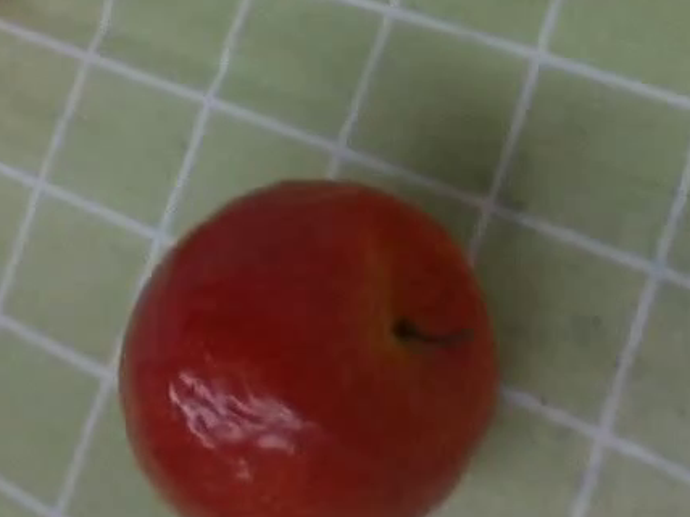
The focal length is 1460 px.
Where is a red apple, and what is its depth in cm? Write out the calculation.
Location: (308, 368)
Endpoints: (146, 288), (473, 452)
Apparent span = sqrt((473 - 146)**2 + (452 - 288)**2) = 366 px
True span ~ 8.0 cm
Depth = focal length * true span / apparent span = 1460 * 8.0 / 366 = 31.9 cm
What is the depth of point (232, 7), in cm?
42.8
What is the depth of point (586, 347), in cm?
35.2
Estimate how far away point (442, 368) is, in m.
0.316
